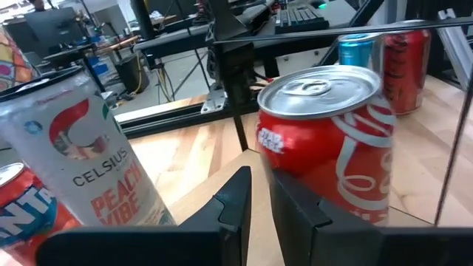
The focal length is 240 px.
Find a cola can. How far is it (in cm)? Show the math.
Pixel: (327, 118)
Edge pixels: (257, 137), (392, 147)
Size in pixels = sqrt((392 - 257)^2 + (147 - 137)^2) = 135 px
True size ≈ 5.7 cm
Distance = focal length * true size / size in pixels = 240 * 5.7 / 135 = 10.1 cm
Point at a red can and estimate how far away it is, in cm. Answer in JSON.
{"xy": [35, 216], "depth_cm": 23.9}
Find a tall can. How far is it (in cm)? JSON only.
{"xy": [61, 129], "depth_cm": 13.2}
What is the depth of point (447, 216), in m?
0.213
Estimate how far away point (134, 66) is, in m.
3.960
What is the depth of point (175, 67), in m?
4.532
